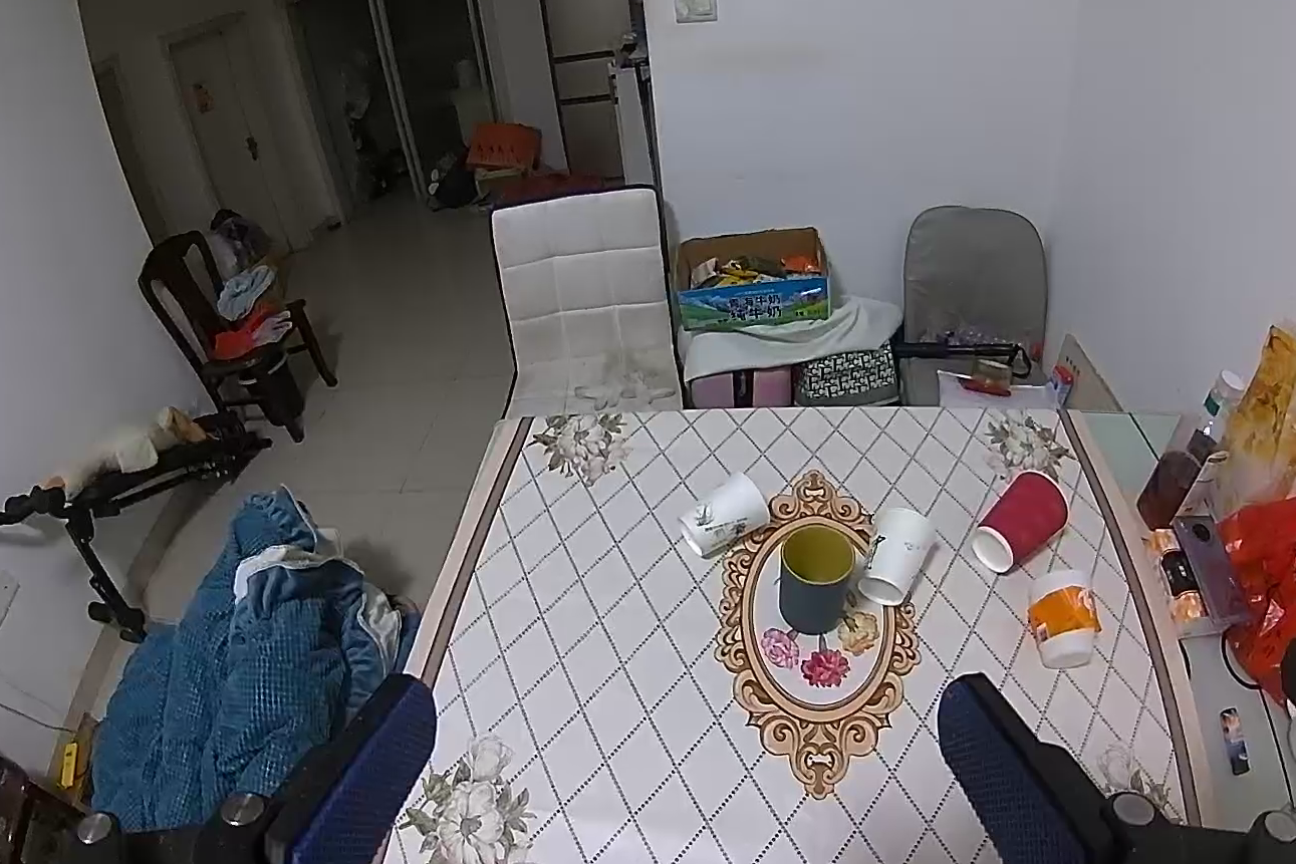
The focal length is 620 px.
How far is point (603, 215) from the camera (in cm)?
123.6
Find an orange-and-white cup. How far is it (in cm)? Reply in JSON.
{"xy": [1062, 617], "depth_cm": 54.2}
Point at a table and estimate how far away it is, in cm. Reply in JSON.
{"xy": [630, 821], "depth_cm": 51.1}
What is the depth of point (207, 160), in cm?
245.2
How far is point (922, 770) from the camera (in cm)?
52.1
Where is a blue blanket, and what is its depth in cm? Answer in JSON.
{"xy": [239, 670], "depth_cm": 83.0}
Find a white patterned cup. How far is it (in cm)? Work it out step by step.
Location: (726, 513)
Endpoints: (686, 541), (761, 493)
Size in the image = √((761 - 686)² + (541 - 493)²) = 89 px
Real size ≈ 10.2 cm
Distance = focal length · real size / size in the image = 620 · 10.2 / 89 = 71.1 cm
